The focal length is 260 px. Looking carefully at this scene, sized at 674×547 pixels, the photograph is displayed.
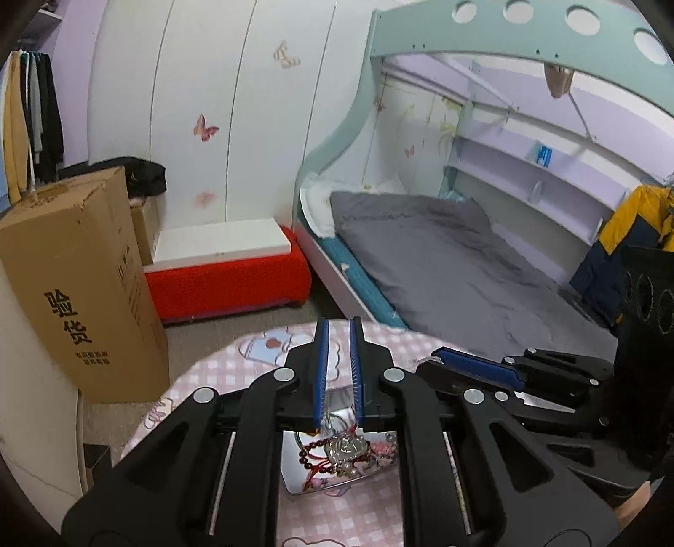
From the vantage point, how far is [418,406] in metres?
0.06

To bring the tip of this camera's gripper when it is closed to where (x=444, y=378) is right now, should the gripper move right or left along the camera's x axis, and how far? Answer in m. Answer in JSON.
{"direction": "right", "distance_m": 0.053}

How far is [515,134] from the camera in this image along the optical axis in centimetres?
124.3

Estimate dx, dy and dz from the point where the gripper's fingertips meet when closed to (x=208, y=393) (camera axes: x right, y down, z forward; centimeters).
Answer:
(-4.0, 0.7, -6.5)

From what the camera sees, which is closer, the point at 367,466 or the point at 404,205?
the point at 367,466

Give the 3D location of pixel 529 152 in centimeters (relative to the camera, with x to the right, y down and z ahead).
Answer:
(112.4, -63.4, 113.2)

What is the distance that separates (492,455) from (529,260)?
5.652 feet

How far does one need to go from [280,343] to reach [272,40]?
1.26 meters

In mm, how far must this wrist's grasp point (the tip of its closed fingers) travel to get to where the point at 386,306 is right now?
760

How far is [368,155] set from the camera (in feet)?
4.70

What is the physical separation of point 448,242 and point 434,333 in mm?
594

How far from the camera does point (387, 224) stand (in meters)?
1.19

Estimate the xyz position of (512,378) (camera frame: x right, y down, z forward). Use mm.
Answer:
(93, 64, 107)

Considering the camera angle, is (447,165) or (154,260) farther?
(447,165)

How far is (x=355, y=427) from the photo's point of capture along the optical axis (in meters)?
0.25

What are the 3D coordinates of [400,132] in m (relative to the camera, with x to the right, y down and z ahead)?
(0.376, -0.776, 1.432)

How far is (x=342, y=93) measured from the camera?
115.8 cm

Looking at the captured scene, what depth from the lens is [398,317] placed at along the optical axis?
0.82 metres

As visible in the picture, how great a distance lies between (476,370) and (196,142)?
1280mm

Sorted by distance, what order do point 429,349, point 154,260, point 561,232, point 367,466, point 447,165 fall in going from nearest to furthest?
point 367,466, point 429,349, point 154,260, point 561,232, point 447,165

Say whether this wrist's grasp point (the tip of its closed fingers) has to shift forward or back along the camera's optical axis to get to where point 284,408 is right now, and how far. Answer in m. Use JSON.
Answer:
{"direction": "back", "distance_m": 0.062}

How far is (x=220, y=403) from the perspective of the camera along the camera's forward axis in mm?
66

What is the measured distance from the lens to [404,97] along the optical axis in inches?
51.23

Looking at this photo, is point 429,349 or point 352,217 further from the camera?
point 352,217

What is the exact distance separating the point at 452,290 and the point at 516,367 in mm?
812

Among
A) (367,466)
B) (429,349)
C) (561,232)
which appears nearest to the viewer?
(367,466)

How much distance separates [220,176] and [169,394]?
1128mm
